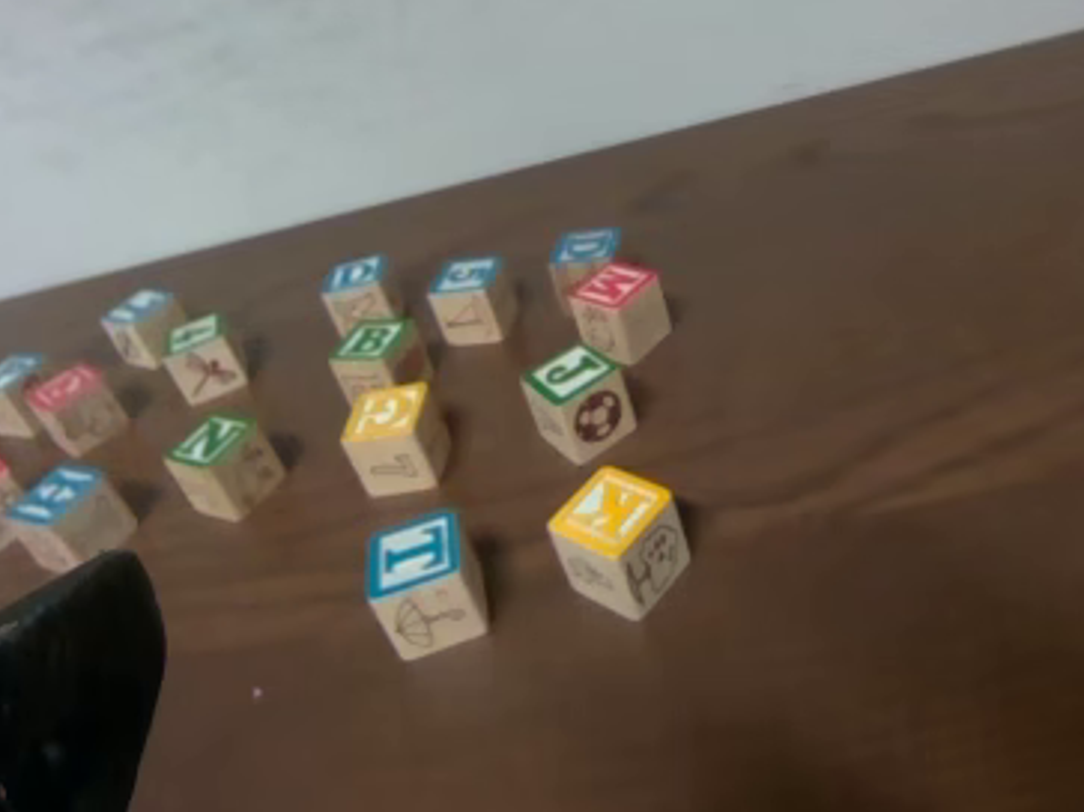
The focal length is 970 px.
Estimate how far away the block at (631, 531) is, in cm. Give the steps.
Actual size ~ 4.3 cm
Edges: (578, 589), (668, 493)
Size in pixels = sqrt((668 - 578)**2 + (589 - 493)**2) = 132 px
Distance from the camera = focal length * actual size / size in pixels = 970 * 4.3 / 132 = 31.6 cm
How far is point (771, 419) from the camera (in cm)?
36.8
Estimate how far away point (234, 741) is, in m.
0.30
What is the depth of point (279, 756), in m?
0.29
